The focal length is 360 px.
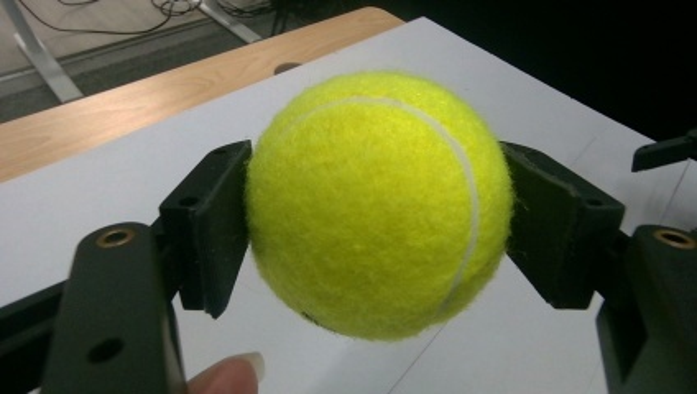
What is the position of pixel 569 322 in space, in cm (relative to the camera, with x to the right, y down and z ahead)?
(16.4, 9.3, 26.3)

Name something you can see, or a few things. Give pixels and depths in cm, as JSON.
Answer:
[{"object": "fuzzy yellow-green tennis ball", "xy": [373, 201], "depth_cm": 7.4}]

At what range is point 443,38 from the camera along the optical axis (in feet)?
1.718

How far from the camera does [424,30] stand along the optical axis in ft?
1.748

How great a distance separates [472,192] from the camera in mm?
78

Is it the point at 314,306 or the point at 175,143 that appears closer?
the point at 314,306

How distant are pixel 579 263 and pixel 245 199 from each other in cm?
8.1

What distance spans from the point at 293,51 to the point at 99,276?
0.471 metres

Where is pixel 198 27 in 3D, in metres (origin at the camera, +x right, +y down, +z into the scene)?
(-0.749, -0.849, 1.765)

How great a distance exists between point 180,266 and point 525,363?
24.4cm

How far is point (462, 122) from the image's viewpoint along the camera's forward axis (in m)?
0.083

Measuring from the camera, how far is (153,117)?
14.43 inches

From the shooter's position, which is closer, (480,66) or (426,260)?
(426,260)

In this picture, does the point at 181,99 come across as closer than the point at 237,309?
No

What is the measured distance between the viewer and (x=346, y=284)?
0.080 metres

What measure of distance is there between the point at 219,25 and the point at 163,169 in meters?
1.795

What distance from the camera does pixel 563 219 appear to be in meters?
0.079

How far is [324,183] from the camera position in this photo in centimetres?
7.7
